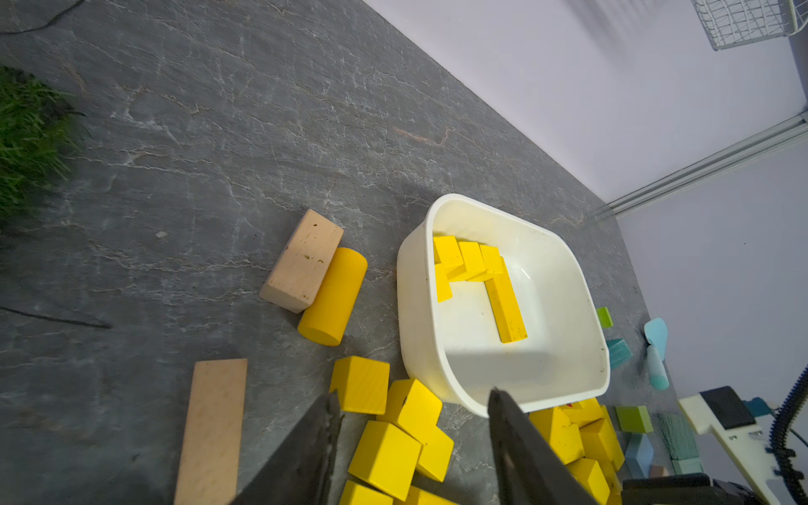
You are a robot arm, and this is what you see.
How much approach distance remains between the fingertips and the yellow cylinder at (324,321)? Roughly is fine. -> 8 cm
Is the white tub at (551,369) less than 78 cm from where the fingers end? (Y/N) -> Y
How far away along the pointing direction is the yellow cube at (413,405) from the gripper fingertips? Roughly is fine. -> 7 cm
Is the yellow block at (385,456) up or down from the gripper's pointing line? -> down
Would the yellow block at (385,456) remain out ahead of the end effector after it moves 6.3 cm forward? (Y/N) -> N
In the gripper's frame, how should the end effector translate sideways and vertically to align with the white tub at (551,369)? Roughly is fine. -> 17 cm right; 19 cm down
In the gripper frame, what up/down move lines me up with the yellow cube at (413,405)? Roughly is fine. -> 9 cm down
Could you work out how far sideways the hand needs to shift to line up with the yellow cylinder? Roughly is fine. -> 5 cm left
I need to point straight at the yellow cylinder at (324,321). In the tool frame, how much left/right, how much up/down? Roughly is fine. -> 5 cm left; 3 cm down
